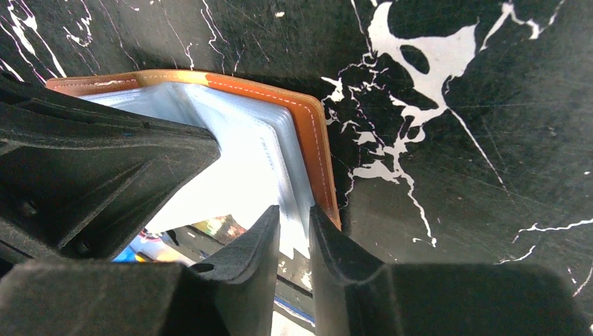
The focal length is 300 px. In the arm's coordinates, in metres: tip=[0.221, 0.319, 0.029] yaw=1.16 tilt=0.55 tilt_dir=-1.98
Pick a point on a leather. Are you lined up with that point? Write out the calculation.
Leather: pixel (77, 87)
Where the gripper would land: (293, 210)
Offset right in the image ≈ -0.119 m
Offset up in the image ≈ 0.036 m
Image right, in the arm's axes = (cos(yaw), sin(yaw)) = (cos(1.16), sin(1.16)) = (0.399, 0.917)
Image up, in the arm's axes = (-sin(yaw), cos(yaw)) = (-0.917, 0.399)
Move = offset right * image right + offset up * image up = -0.119 * (0.399, 0.917) + 0.036 * (-0.917, 0.399) = (-0.080, -0.095) m
Goal = tip + move = (0.221, 0.319) + (-0.080, -0.095) = (0.141, 0.224) m
Length of the move = sqrt((-0.080)^2 + (-0.095)^2) = 0.124 m
Lined up (within 0.02 m)? 0.124 >= 0.02, so no
